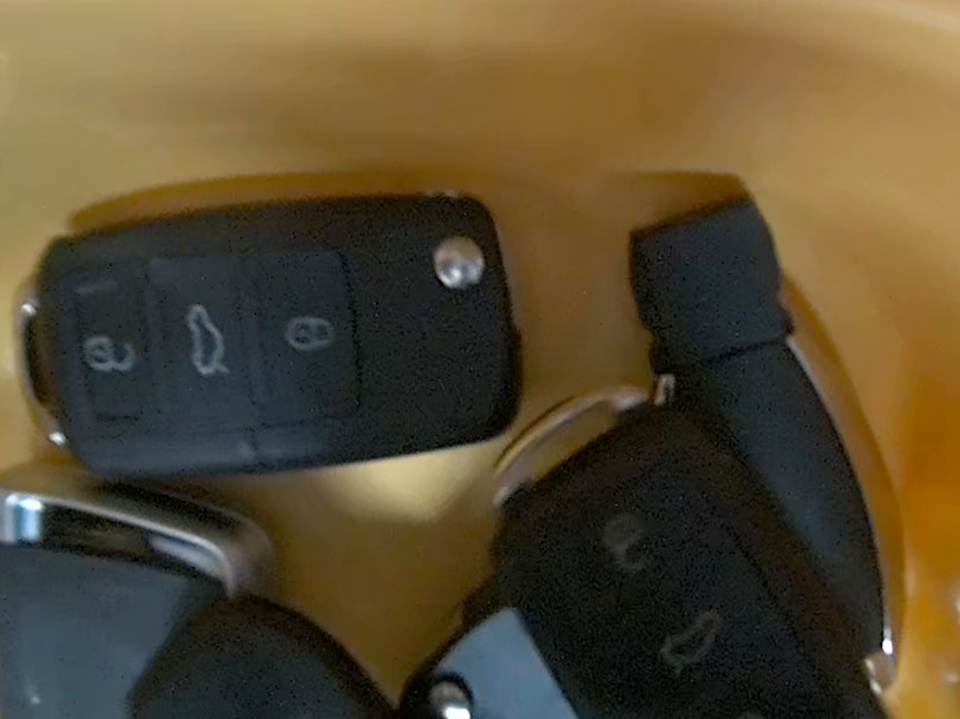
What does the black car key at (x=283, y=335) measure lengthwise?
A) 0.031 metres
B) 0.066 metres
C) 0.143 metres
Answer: B)
